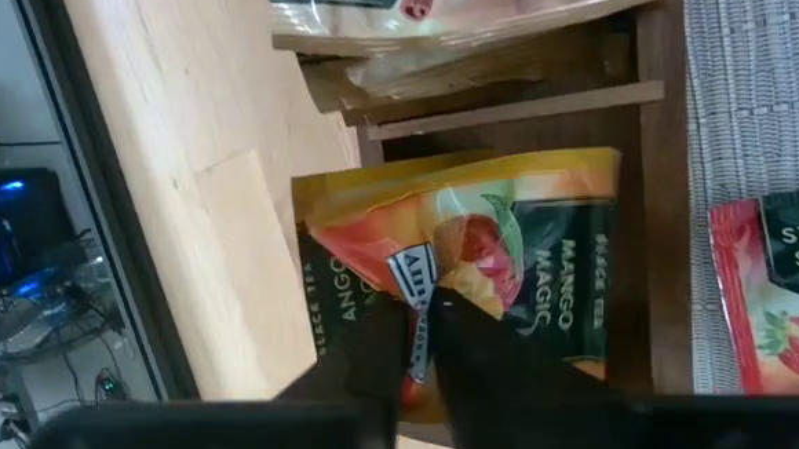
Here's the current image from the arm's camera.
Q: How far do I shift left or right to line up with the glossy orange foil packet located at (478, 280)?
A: 0.6 in to the right
